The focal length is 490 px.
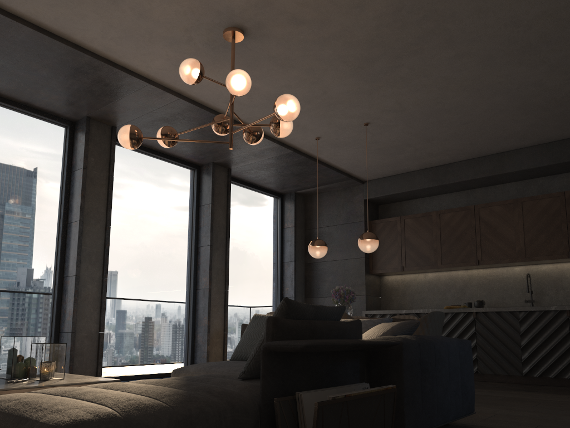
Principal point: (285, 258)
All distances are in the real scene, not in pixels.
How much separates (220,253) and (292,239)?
1.75 metres

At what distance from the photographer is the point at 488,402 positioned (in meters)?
4.49

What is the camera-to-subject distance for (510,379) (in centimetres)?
621

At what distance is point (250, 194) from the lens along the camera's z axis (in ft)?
26.3

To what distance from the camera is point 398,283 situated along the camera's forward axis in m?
7.94

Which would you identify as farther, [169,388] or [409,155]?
[409,155]

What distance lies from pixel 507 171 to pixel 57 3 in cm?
558

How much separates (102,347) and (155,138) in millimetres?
2683

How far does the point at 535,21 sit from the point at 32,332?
5.48m

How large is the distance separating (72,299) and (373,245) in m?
3.32

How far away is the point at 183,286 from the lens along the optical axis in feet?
22.2

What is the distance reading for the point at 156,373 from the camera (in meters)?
6.26

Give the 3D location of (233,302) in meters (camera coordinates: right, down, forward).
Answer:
(-0.79, 0.66, 7.50)

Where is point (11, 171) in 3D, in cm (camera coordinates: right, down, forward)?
(-285, -91, 513)

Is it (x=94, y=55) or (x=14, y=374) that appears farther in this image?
(x=94, y=55)

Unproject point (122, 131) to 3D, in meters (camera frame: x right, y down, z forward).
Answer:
(-1.24, -0.97, 3.75)

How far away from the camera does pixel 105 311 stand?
5498mm

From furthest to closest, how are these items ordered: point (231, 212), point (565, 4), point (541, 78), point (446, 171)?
point (231, 212), point (446, 171), point (541, 78), point (565, 4)

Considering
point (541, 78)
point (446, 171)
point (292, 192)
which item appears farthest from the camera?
point (292, 192)

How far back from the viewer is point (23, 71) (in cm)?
459

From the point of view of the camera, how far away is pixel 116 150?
6129 millimetres

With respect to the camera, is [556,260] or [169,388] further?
[556,260]

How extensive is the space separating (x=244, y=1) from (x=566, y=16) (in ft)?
8.19
